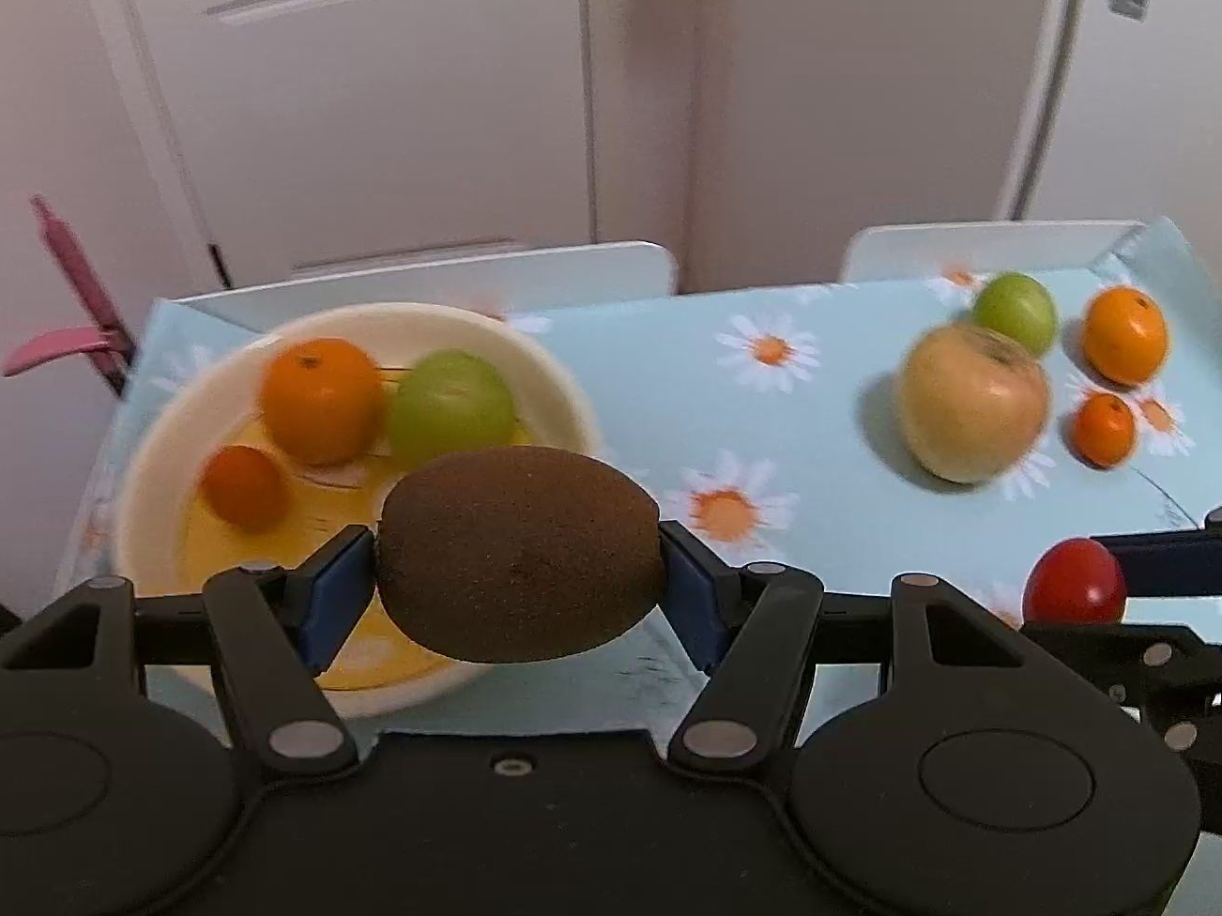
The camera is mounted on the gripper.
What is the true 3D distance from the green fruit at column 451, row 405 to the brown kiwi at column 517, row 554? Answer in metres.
I get 0.14 metres.
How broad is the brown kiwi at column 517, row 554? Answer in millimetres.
Around 56 millimetres, I'd say.
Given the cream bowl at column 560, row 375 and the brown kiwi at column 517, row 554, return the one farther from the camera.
The cream bowl, by depth.
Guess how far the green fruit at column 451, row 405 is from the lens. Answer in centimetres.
It's roughly 26 centimetres from the lens.
